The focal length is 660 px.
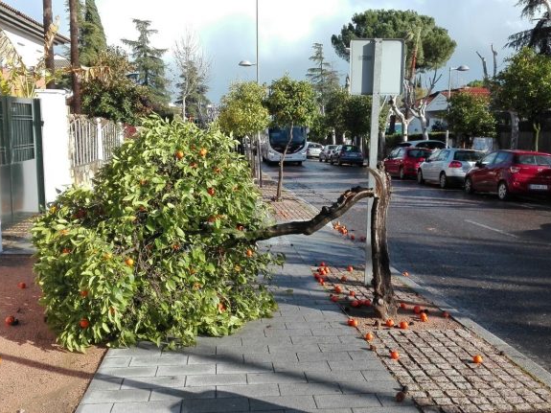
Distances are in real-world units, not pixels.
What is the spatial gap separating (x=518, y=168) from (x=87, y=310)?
15710 mm

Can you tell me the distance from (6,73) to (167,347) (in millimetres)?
12306

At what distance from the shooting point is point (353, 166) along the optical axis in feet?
143

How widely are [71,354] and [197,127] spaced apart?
2.15 m

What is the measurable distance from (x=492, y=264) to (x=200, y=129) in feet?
17.8

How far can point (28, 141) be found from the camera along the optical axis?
40.6 ft

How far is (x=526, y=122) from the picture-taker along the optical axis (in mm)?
32603

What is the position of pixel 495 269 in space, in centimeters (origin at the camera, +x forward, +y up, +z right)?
(912, -88, 307)

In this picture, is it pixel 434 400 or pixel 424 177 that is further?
pixel 424 177

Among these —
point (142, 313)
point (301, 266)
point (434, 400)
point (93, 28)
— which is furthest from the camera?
point (93, 28)

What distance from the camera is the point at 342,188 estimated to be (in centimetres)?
2448

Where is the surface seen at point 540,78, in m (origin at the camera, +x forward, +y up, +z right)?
(22.06, 4.34, 8.98)

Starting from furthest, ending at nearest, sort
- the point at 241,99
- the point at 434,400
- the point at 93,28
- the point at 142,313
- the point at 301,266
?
the point at 93,28, the point at 241,99, the point at 301,266, the point at 142,313, the point at 434,400

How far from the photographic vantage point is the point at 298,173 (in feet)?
112

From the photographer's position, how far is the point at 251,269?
19.7 ft

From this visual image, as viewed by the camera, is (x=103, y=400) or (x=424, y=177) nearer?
(x=103, y=400)

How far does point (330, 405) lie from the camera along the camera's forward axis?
13.9 ft

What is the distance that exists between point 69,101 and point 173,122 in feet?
90.1

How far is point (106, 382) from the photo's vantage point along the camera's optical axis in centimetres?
464

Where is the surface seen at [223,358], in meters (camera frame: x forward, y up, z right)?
(5.16, -1.18, -0.40)

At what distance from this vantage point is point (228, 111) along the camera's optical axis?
2237cm

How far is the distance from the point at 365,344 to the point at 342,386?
995mm

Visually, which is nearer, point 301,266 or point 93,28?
point 301,266
